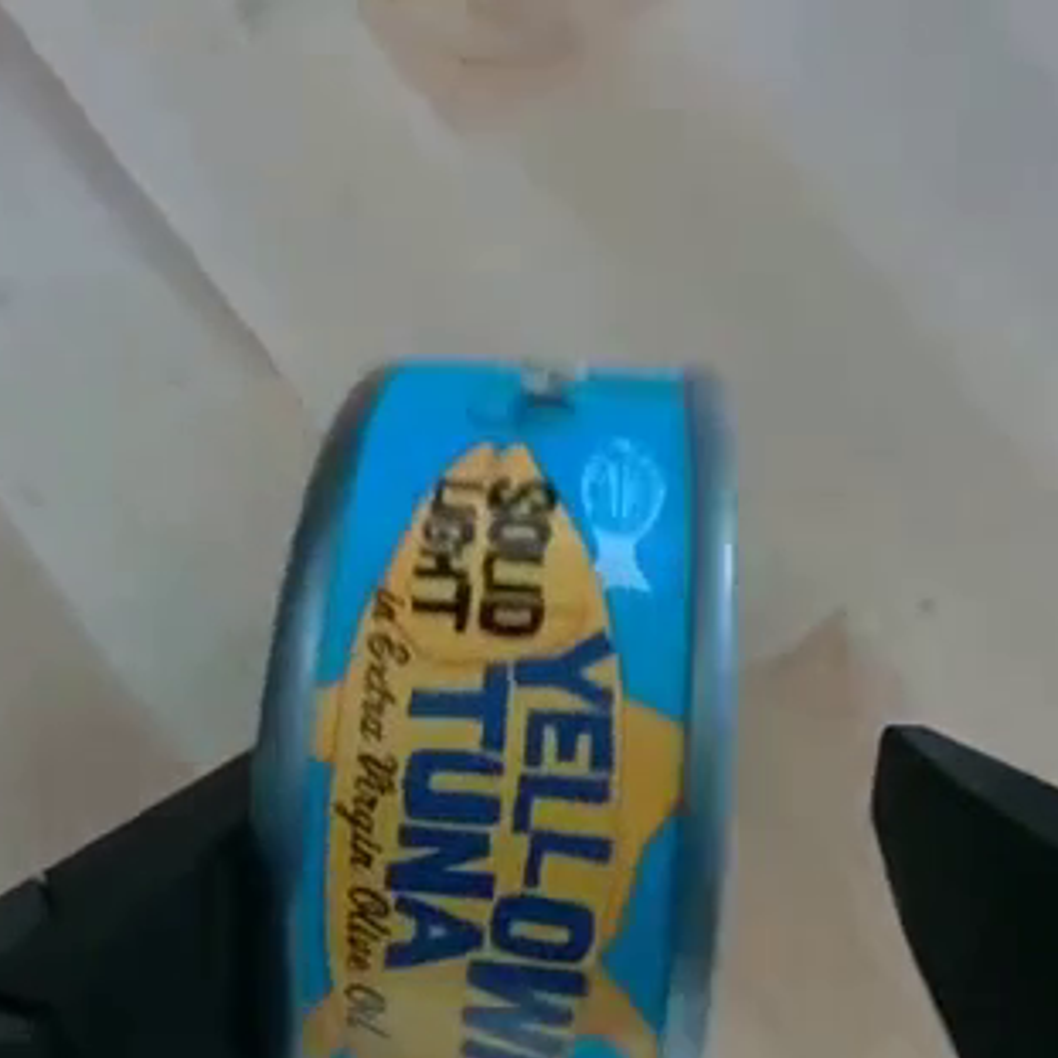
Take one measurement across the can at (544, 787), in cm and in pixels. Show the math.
Actual span ≈ 3.5 cm
Edges: (255, 772), (727, 797)
Span in pixels = √((727 − 255)² + (797 − 772)²) = 473 px
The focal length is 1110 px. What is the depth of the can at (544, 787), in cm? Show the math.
Depth = focal length × actual span / span in pixels = 1110 × 3.5 / 473 = 8.2 cm
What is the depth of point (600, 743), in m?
0.079
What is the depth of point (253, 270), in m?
0.171
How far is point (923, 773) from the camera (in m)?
0.097
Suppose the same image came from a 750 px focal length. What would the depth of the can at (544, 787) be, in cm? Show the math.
Depth = focal length × actual span / span in pixels = 750 × 3.5 / 473 = 5.5 cm
